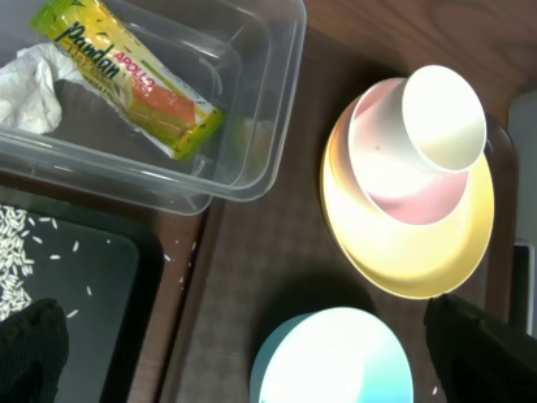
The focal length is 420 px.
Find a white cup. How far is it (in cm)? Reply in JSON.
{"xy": [418, 142], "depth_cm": 29.3}
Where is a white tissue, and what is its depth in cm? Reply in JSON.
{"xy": [13, 99], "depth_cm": 24.7}
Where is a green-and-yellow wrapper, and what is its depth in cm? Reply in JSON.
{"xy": [157, 103], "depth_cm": 29.9}
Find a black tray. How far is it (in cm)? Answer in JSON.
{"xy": [115, 265], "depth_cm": 28.8}
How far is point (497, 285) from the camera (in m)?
0.399
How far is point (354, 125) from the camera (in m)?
0.333
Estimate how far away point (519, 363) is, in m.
0.065
